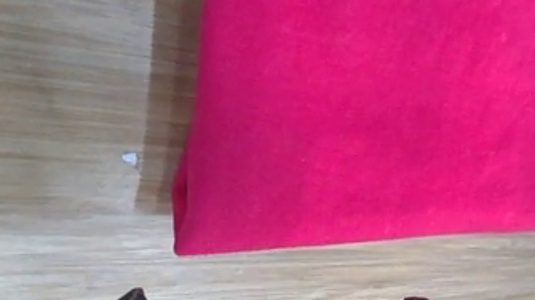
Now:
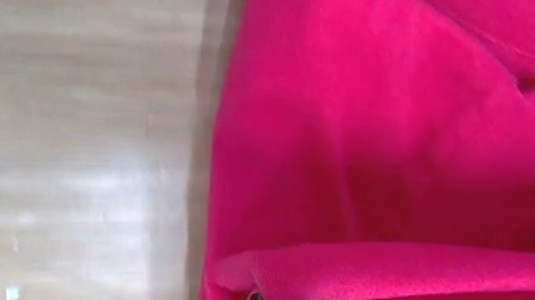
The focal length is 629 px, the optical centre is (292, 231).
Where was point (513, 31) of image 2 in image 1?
out of view
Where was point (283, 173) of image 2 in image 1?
out of view
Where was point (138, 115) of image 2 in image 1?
out of view
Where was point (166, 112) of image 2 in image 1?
out of view
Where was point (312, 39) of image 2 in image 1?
out of view
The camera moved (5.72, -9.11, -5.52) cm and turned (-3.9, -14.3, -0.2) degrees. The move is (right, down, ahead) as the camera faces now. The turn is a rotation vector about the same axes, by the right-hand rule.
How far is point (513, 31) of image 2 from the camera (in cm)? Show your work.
Match in image 1: out of view, so can't triangulate
Depth by eye ≈ 20.2 cm
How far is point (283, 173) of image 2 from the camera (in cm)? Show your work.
Match in image 1: out of view, so can't triangulate
Depth by eye ≈ 19.4 cm
